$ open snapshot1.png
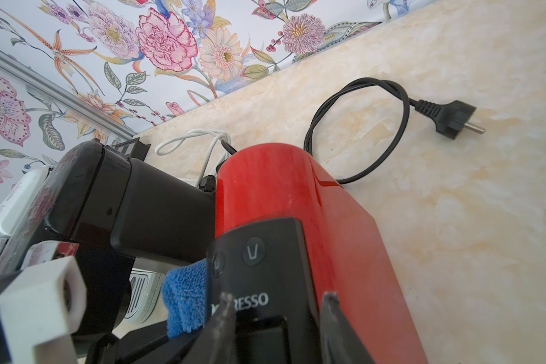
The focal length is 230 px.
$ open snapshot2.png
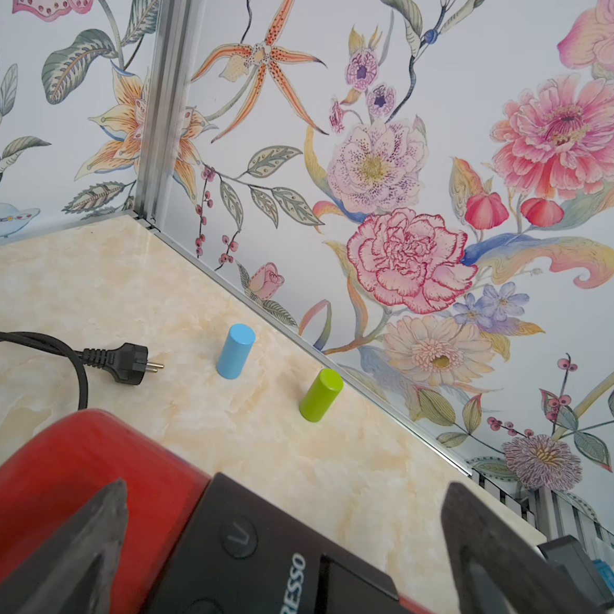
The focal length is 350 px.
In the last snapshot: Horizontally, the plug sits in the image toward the left.
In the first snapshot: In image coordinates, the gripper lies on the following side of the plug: left.
